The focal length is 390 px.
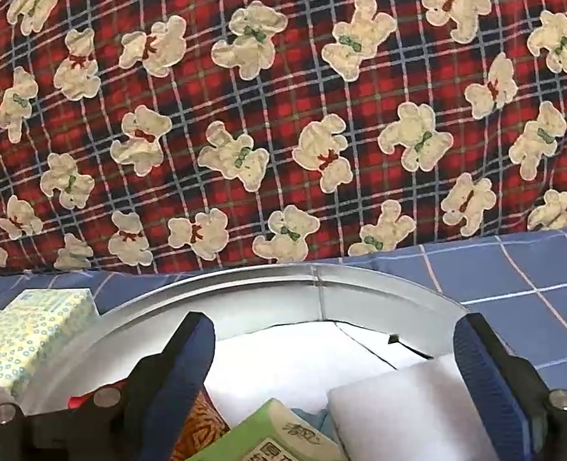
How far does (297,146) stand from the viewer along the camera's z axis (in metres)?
0.38

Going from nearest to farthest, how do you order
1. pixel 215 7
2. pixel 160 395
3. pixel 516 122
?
pixel 160 395 < pixel 215 7 < pixel 516 122

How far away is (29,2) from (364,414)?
0.47 m

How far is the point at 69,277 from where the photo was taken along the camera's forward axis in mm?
440

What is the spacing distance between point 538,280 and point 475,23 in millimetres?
256

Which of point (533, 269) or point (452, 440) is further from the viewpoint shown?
point (533, 269)

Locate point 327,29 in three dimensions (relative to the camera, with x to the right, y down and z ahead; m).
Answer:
(0.038, -0.190, 0.334)

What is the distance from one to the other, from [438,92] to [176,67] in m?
0.26

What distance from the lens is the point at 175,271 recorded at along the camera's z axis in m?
0.45

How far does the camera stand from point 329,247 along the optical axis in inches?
16.80

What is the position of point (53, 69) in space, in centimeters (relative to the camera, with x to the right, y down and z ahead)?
(-25.0, -16.3, 33.8)

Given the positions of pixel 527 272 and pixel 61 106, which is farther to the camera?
pixel 61 106

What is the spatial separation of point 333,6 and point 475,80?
15.7 cm

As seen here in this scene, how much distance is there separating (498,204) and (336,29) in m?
0.26

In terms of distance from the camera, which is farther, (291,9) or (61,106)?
(61,106)

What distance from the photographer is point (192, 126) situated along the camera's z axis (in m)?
0.37

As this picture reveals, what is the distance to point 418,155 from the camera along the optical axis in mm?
373

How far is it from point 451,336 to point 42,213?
17.76 inches

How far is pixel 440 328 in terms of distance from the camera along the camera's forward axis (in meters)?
0.22

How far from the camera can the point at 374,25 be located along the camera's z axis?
32.8cm

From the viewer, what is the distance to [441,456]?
86 millimetres

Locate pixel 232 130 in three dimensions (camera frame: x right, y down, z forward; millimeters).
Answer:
(-52, -98, 378)

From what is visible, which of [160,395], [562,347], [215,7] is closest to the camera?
[160,395]
